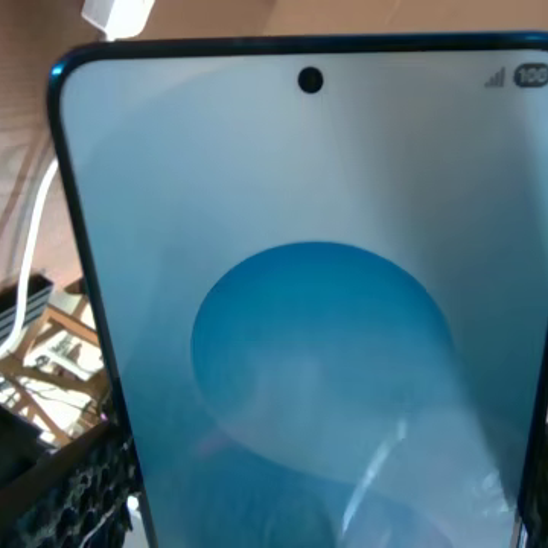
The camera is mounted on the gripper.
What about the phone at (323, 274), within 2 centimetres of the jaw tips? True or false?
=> false
